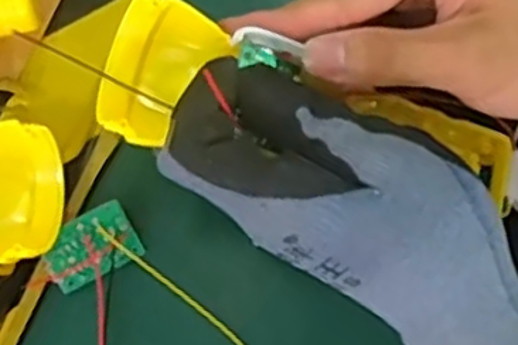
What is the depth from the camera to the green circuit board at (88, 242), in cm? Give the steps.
Edges: (47, 271), (132, 224)
Actual size across the view ≈ 3.8 cm
Apparent size = √((132 - 47)² + (271 - 224)²) = 97 px
Focal length ≈ 870 px
Depth = focal length × actual size / apparent size = 870 × 3.8 / 97 = 34.1 cm
